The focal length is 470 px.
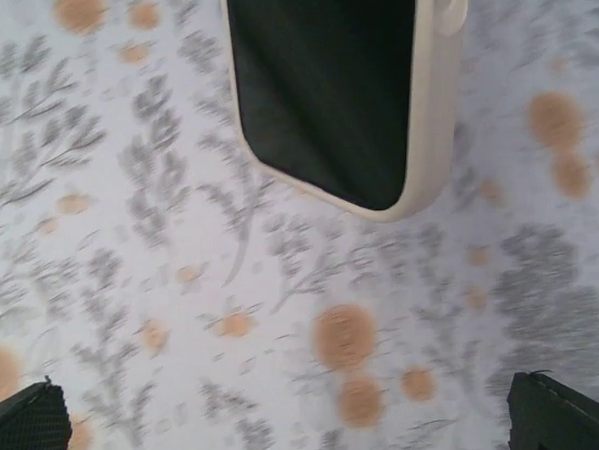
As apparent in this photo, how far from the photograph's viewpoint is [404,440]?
28.0 cm

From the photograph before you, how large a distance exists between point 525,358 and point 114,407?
258mm

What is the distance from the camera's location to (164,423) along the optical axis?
0.827 ft

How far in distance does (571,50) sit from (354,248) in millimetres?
233

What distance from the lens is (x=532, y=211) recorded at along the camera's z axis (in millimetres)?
327

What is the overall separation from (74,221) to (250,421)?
0.152 metres

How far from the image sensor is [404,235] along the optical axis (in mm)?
303

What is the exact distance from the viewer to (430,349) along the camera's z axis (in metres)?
0.294

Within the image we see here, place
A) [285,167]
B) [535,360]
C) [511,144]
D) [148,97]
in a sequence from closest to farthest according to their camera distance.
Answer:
[285,167]
[148,97]
[535,360]
[511,144]

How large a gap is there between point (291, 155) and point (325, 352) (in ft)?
0.601

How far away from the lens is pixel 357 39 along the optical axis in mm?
91

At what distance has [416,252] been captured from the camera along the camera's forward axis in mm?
303

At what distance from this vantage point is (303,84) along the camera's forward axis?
10.8cm

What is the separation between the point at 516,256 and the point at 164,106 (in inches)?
9.83

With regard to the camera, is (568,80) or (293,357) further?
(568,80)

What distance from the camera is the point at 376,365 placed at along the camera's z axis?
0.932 ft

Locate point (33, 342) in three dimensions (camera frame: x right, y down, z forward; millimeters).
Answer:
(-145, 64, 245)

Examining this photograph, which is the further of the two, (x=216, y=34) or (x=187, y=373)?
(x=216, y=34)

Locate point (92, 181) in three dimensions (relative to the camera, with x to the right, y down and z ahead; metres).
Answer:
(-0.120, -0.025, 0.266)

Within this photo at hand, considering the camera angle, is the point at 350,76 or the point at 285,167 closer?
the point at 350,76

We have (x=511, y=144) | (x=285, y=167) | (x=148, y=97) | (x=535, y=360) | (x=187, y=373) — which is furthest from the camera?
(x=511, y=144)

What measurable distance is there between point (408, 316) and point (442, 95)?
227 mm

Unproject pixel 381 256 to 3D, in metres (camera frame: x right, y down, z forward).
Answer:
(0.052, 0.020, 0.297)
